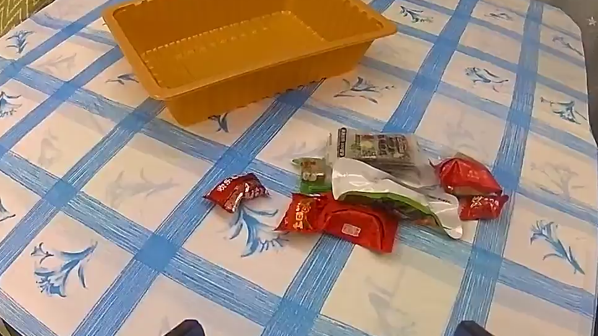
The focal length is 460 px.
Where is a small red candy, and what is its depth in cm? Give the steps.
Location: (229, 193)
Opposite edges: (215, 203), (258, 180)
Span in the image = sqrt((258 - 215)^2 + (203 - 180)^2) = 49 px
Real span ≈ 4.0 cm
Distance from the camera = focal length * real span / span in the image = 460 * 4.0 / 49 = 37.6 cm
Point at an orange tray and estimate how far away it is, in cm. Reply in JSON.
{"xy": [216, 44], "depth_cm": 52.5}
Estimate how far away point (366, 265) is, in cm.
35.3
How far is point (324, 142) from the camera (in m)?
0.437
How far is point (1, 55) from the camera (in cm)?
48.8
